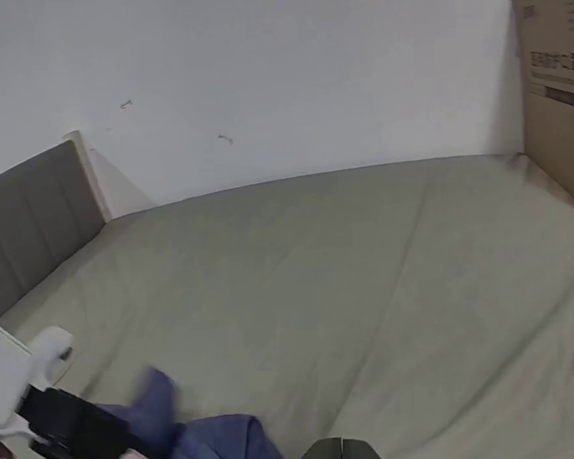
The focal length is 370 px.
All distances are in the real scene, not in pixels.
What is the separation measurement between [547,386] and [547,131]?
2.436 ft

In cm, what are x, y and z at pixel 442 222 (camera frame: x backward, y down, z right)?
(-64.2, -1.9, 28.6)

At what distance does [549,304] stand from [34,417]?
53.4cm

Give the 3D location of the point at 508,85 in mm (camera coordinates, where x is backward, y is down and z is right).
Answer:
(-902, -449, 621)

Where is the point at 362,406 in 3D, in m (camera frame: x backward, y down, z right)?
(-0.325, 0.172, 0.071)

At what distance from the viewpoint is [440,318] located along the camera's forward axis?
409 millimetres

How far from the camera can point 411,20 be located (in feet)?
2.965

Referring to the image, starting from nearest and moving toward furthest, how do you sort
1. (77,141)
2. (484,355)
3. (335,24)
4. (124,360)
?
(484,355), (124,360), (335,24), (77,141)

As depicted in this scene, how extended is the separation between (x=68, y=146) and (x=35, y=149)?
32.5 centimetres

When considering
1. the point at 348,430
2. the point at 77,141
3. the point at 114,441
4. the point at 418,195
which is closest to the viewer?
the point at 114,441

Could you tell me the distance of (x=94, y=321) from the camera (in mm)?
641

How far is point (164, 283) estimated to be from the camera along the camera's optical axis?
0.701 m

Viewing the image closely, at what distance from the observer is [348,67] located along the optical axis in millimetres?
1008

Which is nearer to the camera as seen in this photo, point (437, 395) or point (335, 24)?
point (437, 395)

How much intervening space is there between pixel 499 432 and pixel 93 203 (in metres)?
1.451

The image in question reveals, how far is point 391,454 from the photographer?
0.267 meters

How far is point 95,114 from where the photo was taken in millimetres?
1251

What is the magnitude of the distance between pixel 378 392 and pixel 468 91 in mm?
943

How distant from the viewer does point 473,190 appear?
2.467 ft

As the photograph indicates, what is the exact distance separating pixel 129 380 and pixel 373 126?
92.7 centimetres

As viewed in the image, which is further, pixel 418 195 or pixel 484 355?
pixel 418 195

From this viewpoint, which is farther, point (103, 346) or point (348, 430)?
point (103, 346)

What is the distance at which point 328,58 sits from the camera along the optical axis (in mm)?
1010
